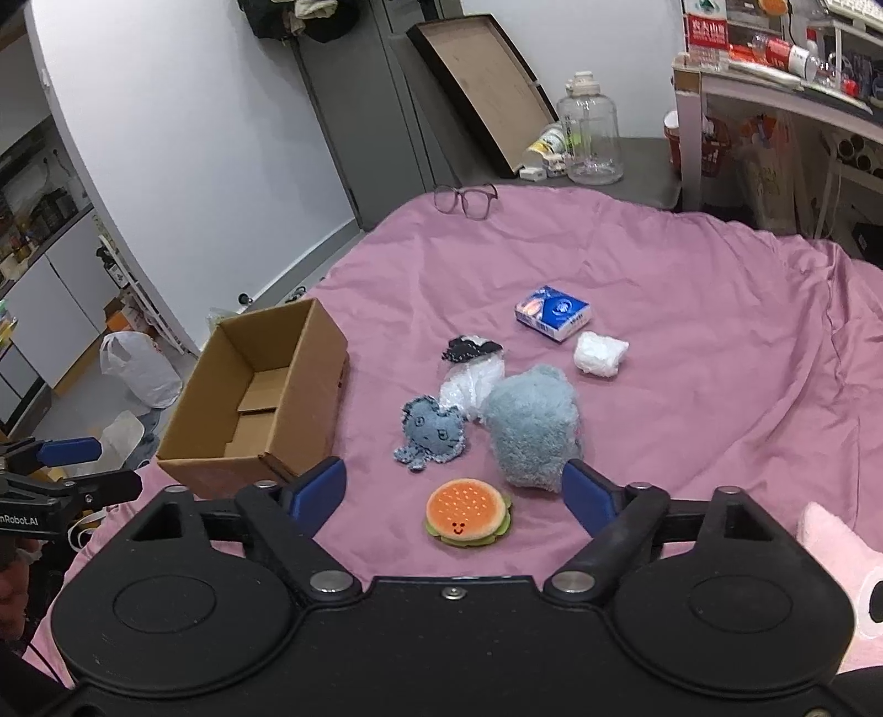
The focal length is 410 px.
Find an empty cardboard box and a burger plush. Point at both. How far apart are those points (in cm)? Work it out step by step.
Empty cardboard box: pixel (265, 397), depth ≈ 47.4 cm
Burger plush: pixel (468, 513), depth ≈ 28.6 cm
Gap across the image ≈ 25.3 cm
Depth gap = 47.4 − 28.6 = 18.8 cm
Distance = √(gap across the image² + depth gap²) = √(25.3² + 18.8²) = 31.5 cm
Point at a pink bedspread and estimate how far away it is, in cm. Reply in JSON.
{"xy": [690, 331], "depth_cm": 37.5}
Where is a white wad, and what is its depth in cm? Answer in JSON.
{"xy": [600, 353], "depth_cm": 35.5}
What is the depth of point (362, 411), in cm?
42.7
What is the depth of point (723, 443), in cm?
28.5
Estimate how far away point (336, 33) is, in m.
1.017
